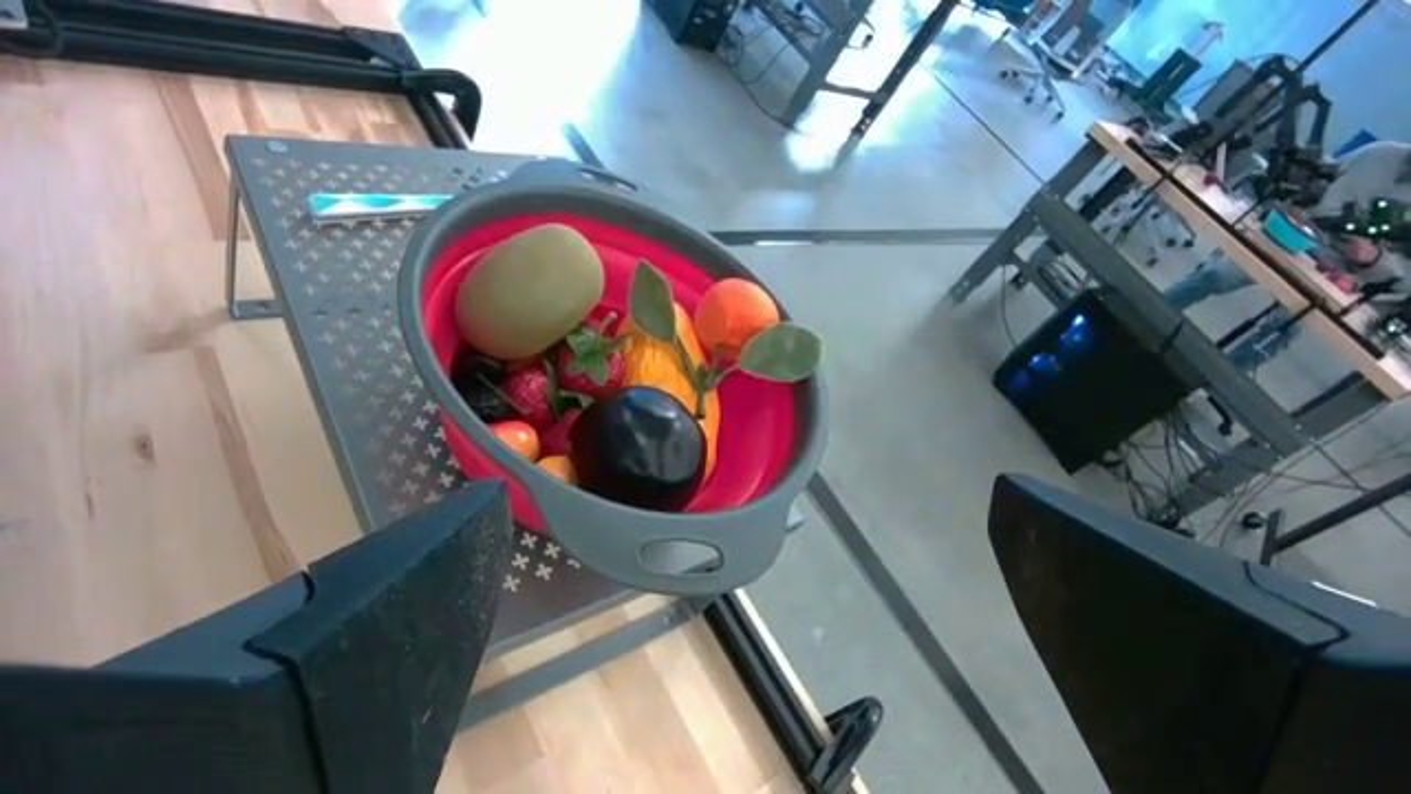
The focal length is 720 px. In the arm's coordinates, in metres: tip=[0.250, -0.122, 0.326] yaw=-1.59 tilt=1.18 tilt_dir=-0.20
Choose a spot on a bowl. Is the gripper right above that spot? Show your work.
Bowl: at (629, 398)
Going straight down, the gripper lands: below the image
Error right in the image ≈ 0.010 m
Error up in the image ≈ 0.143 m
Image right, in the arm's axes = (cos(yaw), sin(yaw)) = (cos(-1.59), sin(-1.59)) = (-0.019, -1.000)
Image up, in the arm's axes = (-sin(yaw), cos(yaw)) = (1.000, -0.019)
Move = error right × image right + error up × image up = 0.010 × (-0.019, -1.000) + 0.143 × (1.000, -0.019) = (0.143, -0.013) m
Target = tip + move = (0.250, -0.122) + (0.143, -0.013) = (0.393, -0.135) m
Length of the move = √(0.143² + (-0.013)²) = 0.144 m
Lined up (within 0.02 m)? 0.144 ≥ 0.02, so no
